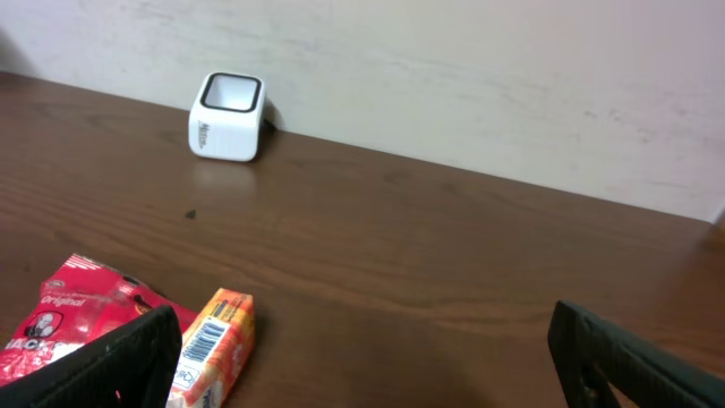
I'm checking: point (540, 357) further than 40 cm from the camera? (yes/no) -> no
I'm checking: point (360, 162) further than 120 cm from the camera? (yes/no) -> no
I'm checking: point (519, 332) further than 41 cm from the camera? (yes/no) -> no
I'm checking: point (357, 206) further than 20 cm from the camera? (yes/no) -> yes
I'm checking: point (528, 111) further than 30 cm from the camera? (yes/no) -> yes
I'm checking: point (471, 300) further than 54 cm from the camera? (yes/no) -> no
